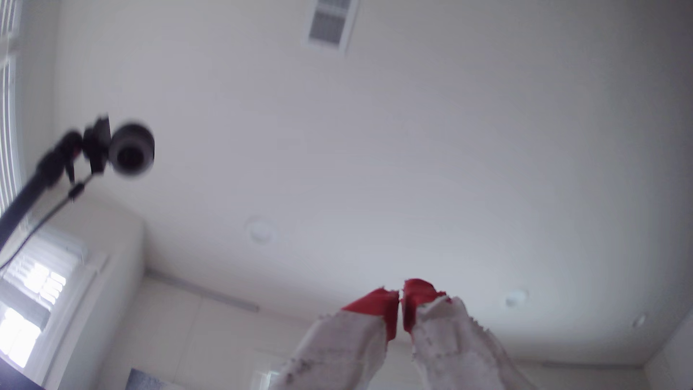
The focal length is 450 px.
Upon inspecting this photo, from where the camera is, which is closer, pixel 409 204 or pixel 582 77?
pixel 582 77

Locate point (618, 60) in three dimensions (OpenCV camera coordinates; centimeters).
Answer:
(99.3, -56.2, 137.9)

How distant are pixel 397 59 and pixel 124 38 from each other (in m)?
1.117

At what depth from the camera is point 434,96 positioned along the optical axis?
5.096ft

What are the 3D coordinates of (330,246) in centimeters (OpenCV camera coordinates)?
(-14.8, 18.5, 193.8)

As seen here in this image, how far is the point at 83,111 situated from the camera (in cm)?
163.0

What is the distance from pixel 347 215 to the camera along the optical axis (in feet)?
6.058

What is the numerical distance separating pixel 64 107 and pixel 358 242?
158.6 centimetres

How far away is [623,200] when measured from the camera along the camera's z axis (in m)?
1.706

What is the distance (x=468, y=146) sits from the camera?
5.397ft

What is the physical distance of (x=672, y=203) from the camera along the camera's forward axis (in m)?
1.689

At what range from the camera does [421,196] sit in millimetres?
1778

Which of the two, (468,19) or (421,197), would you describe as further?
(421,197)

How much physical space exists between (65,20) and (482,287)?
93.09 inches

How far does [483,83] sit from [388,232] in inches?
29.31

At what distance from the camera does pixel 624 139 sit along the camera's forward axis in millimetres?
1558

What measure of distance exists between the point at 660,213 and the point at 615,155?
0.490m

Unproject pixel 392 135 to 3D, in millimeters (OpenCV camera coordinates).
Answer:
(104, -257, 1648)

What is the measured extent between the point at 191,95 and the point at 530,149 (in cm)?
135.0

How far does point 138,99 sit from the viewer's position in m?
1.605

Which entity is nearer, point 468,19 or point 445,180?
point 468,19
